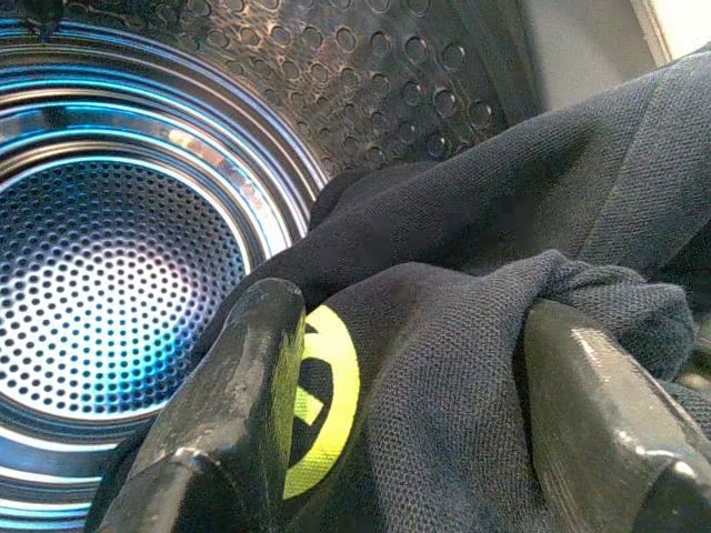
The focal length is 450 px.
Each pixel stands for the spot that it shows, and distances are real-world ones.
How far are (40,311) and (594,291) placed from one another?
578 millimetres

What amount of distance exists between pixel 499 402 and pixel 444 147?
1.406 ft

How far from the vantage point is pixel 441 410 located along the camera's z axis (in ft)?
0.261

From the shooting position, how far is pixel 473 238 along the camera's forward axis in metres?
0.121

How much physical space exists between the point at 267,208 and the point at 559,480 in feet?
1.894

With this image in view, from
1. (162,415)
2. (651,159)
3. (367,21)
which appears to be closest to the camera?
(162,415)

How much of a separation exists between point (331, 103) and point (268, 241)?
0.658 feet

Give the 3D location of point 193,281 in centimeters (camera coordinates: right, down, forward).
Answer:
(-21.3, 2.3, 58.5)

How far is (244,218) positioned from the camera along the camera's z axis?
617mm

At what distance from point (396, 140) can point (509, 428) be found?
1.590ft

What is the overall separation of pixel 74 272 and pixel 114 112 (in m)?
0.202

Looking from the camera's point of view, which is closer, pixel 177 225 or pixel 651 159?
pixel 651 159

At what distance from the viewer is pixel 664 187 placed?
93 millimetres

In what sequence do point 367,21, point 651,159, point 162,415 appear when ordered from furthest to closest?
1. point 367,21
2. point 651,159
3. point 162,415

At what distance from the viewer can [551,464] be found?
2.93 inches

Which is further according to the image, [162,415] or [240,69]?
[240,69]

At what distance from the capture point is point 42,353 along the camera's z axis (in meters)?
0.492

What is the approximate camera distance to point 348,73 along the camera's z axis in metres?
0.509

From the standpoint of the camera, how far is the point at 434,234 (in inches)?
4.79

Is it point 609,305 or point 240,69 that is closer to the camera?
point 609,305

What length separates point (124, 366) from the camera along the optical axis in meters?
0.528

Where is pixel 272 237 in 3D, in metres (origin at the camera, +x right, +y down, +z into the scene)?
(-0.118, -0.037, 0.622)

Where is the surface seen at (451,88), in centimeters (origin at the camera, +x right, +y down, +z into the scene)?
(8.7, -16.4, 42.2)
